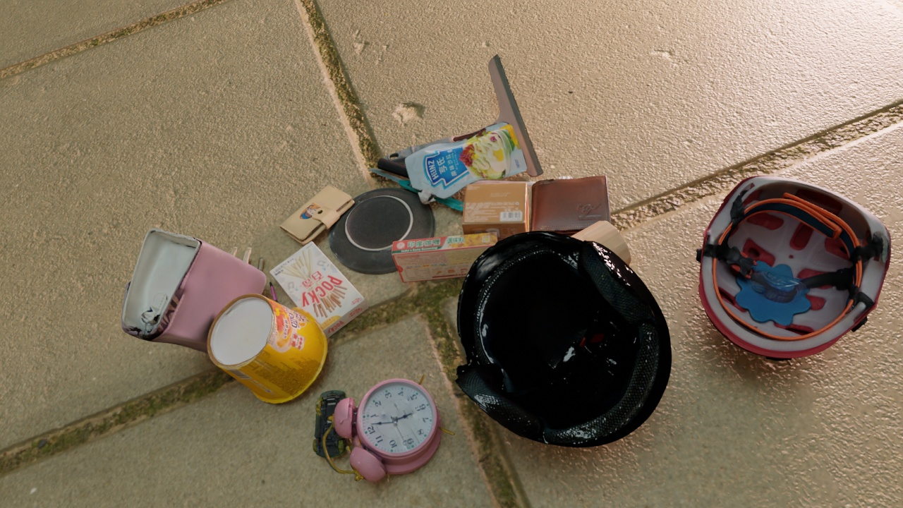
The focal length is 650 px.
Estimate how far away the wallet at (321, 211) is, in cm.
108.5
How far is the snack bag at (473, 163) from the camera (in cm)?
107.0
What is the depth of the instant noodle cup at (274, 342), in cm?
89.7
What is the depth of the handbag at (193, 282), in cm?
90.4
